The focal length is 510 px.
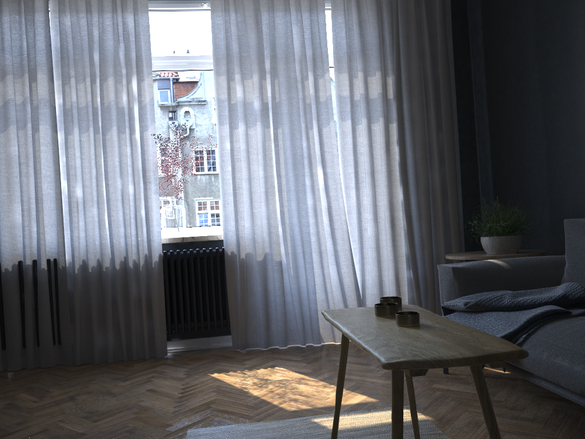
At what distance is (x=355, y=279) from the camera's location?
12.2 ft

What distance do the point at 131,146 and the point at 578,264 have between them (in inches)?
110

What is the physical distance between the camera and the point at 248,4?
3.70 metres

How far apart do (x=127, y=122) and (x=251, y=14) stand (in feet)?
3.92

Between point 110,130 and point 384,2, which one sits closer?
point 110,130

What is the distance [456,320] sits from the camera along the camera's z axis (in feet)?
7.81

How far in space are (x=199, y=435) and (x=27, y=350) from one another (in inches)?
76.9

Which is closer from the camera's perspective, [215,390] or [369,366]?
[215,390]

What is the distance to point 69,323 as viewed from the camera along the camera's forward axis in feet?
11.4

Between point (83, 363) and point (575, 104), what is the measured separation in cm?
356

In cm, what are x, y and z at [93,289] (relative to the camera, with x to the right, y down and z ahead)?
(-137, 42, 347)

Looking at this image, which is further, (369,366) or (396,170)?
(396,170)

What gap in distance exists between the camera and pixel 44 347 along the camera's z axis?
3.45 meters

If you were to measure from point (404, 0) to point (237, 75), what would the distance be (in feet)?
4.61

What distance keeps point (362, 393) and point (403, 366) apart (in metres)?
1.60

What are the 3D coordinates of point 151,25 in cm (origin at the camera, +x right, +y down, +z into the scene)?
(-111, -159, 398)

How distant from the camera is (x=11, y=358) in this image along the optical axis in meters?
3.42

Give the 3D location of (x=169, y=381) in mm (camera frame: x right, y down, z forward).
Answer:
(-714, 893, 2939)

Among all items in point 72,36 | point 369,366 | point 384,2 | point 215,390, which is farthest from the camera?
point 384,2

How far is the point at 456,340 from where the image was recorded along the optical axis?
1.15m

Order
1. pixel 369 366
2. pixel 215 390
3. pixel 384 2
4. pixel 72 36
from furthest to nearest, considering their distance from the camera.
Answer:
1. pixel 384 2
2. pixel 72 36
3. pixel 369 366
4. pixel 215 390

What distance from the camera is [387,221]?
3.80m

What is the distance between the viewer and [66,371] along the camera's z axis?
11.0 ft
